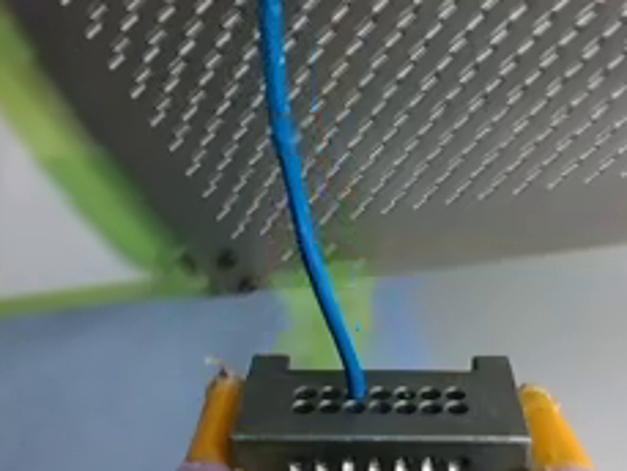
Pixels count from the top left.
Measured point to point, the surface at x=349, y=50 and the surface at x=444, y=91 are 54 millimeters apart.
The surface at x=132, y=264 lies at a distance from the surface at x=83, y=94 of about 157 millimeters.
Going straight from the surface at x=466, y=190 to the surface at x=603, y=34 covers 125 millimeters.
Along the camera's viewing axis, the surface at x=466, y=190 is 481 millimeters out.
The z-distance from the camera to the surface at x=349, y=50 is 412 millimeters.
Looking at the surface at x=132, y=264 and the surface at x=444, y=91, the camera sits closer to the surface at x=444, y=91.
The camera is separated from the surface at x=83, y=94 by 454 millimeters.
